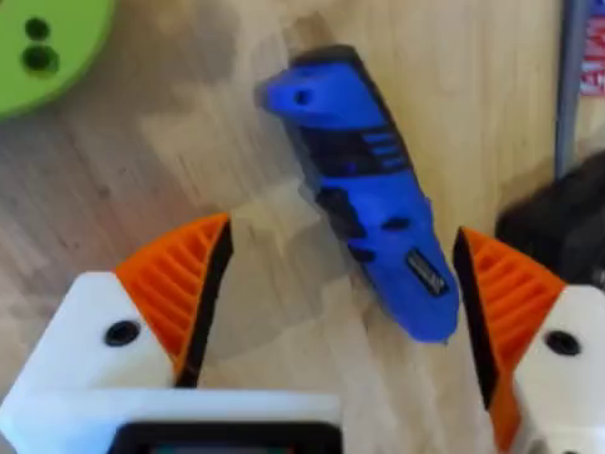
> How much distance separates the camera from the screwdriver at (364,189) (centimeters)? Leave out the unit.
21.2
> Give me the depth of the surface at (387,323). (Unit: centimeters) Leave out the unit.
31.8
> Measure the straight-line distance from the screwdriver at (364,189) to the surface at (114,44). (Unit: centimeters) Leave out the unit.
11.6
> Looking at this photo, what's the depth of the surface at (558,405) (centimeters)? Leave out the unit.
12.3
